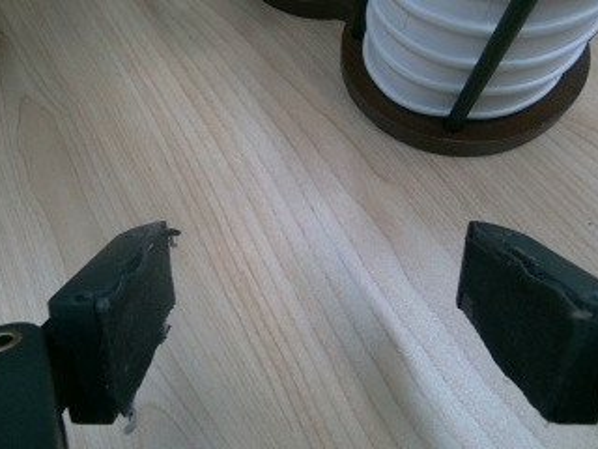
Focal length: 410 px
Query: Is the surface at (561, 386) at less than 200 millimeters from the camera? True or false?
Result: True
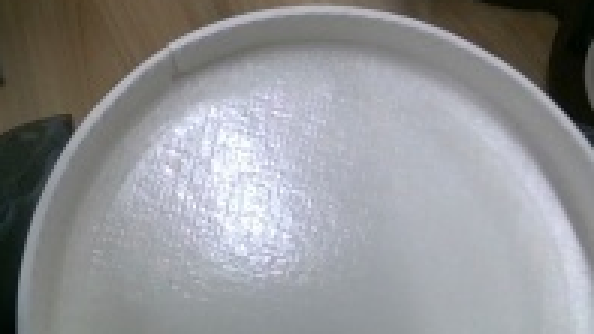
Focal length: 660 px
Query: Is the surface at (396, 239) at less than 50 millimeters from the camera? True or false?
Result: False
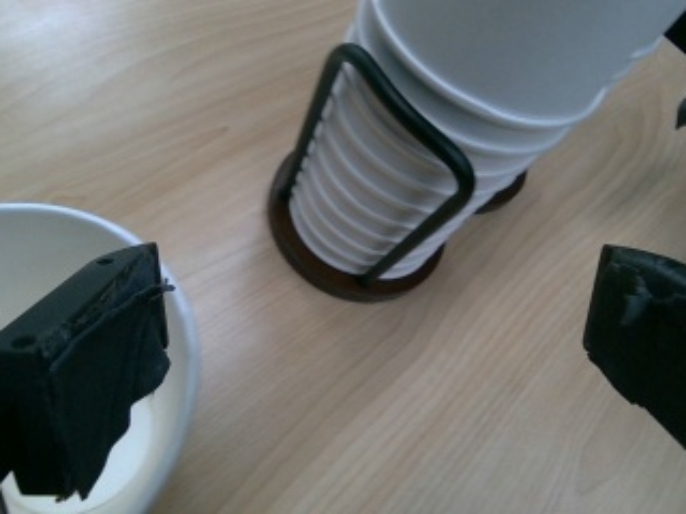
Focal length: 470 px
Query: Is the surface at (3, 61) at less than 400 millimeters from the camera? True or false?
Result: True
